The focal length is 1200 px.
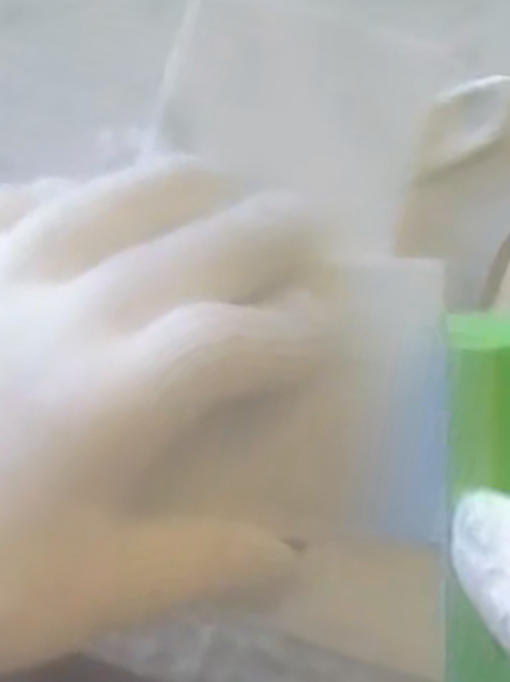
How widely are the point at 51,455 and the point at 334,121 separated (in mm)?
137

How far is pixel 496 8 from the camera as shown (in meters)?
0.506

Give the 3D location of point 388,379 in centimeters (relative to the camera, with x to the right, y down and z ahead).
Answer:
(3.6, 1.0, 32.7)

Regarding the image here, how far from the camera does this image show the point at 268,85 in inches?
13.61

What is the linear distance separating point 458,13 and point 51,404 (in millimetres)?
310

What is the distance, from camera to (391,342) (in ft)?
1.072

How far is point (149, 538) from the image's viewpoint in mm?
292

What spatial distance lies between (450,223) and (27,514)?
0.263 meters

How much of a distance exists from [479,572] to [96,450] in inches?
3.51

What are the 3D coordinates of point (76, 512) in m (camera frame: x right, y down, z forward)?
(-0.041, 0.039, 0.275)

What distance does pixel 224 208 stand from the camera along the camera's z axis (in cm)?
31.8

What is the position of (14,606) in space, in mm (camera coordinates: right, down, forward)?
(-54, 59, 273)

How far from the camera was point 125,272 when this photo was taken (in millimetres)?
294

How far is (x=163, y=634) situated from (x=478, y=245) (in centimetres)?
20.0

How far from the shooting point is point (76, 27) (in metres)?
0.499

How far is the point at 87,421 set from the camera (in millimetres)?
272

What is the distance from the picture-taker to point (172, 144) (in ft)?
1.113
